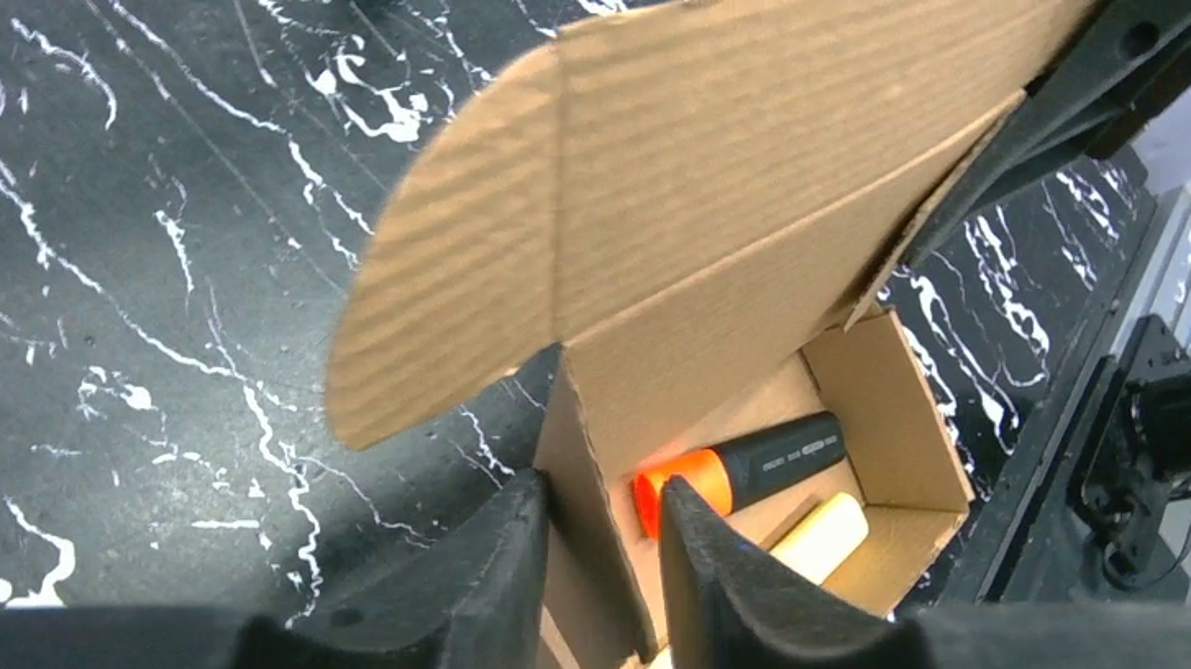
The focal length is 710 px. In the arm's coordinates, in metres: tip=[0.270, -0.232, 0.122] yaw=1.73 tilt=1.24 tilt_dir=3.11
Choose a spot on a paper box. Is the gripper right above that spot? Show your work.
Paper box: pixel (652, 212)
Spot straight below the gripper: (455, 539)
Gap right in the picture ≈ -0.017 m, ignoring height (the point only appears right of the landing spot because of the viewpoint)
Gap up in the picture ≈ 0.033 m
Picture right, in the arm's axes = (cos(yaw), sin(yaw)) = (cos(1.73), sin(1.73)) = (-0.159, 0.987)
Picture up, in the arm's axes = (-sin(yaw), cos(yaw)) = (-0.987, -0.159)
Move = gap right × picture right + gap up × picture up = -0.017 × (-0.159, 0.987) + 0.033 × (-0.987, -0.159) = (-0.030, -0.022) m
New position = tip + move = (0.270, -0.232) + (-0.030, -0.022) = (0.240, -0.254) m
Length of the move = √((-0.030)² + (-0.022)²) = 0.037 m
Lined up (within 0.02 m)? 0.037 ≥ 0.02, so no
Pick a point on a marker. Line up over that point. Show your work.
Marker: pixel (753, 466)
Spot straight below the gripper: (455, 539)
Gap right in the picture ≈ 0.109 m
Gap up in the picture ≈ 0.032 m
Picture right, in the arm's axes = (cos(yaw), sin(yaw)) = (cos(1.73), sin(1.73)) = (-0.159, 0.987)
Picture up, in the arm's axes = (-sin(yaw), cos(yaw)) = (-0.987, -0.159)
Move = gap right × picture right + gap up × picture up = 0.109 × (-0.159, 0.987) + 0.032 × (-0.987, -0.159) = (-0.049, 0.102) m
New position = tip + move = (0.270, -0.232) + (-0.049, 0.102) = (0.221, -0.130) m
Length of the move = √((-0.049)² + 0.102²) = 0.113 m
Already lined up (within 0.02 m)? 0.113 ≥ 0.02, so no
